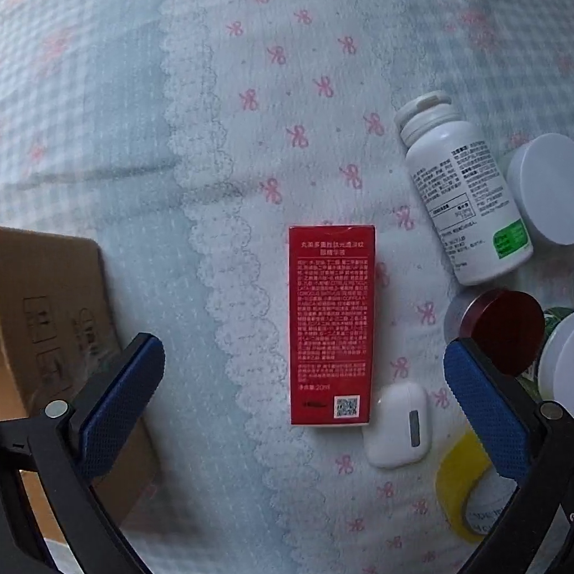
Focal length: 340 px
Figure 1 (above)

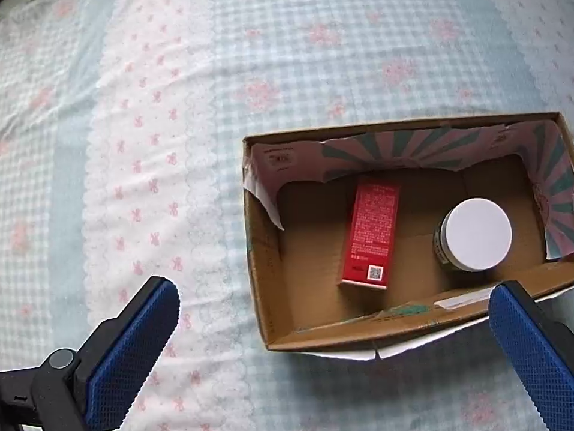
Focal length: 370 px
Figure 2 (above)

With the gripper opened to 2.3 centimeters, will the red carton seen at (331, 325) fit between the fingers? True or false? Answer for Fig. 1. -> False
